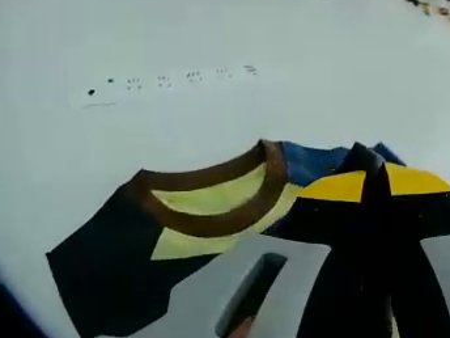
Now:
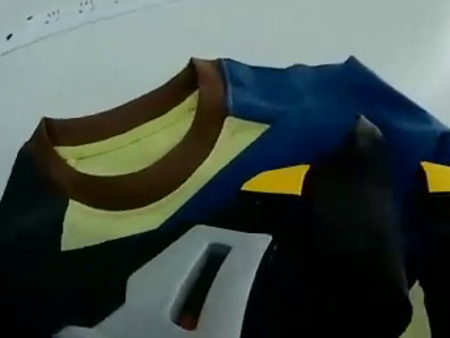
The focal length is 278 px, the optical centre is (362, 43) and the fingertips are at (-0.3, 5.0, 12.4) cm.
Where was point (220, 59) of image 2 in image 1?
[281, 141]
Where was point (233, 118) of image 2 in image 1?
[291, 184]
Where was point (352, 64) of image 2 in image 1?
[380, 149]
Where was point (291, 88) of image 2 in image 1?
[333, 164]
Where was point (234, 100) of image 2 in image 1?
[292, 171]
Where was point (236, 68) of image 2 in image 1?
[293, 148]
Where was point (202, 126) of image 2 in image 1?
[268, 188]
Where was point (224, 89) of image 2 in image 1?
[285, 163]
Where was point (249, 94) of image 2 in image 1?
[303, 168]
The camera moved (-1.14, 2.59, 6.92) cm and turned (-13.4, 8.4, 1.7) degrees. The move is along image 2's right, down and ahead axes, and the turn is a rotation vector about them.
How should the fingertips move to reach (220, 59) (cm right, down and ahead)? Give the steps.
In image 1: (281, 141)
Lens distortion: too large to triangulate
Estimated depth ≈ 17.8 cm
Right of the camera ≈ -10.1 cm
Down from the camera ≈ 1.1 cm
Offset = (right, down, depth) − fingertips = (-10.1, 1.1, 17.8) − (-0.3, 5.0, 12.4) = (-9.8, -3.9, 5.4) cm
Would closing now pinch that exact spot? no
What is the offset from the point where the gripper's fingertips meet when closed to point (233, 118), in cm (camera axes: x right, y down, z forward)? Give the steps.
In image 1: (291, 184)
Lens distortion: too large to triangulate
Estimated depth ≈ 15.1 cm
Right of the camera ≈ -7.8 cm
Down from the camera ≈ 4.5 cm
Offset = (right, down, depth) − fingertips = (-7.8, 4.5, 15.1) − (-0.3, 5.0, 12.4) = (-7.5, -0.5, 2.7) cm
Would closing now pinch that exact spot? no
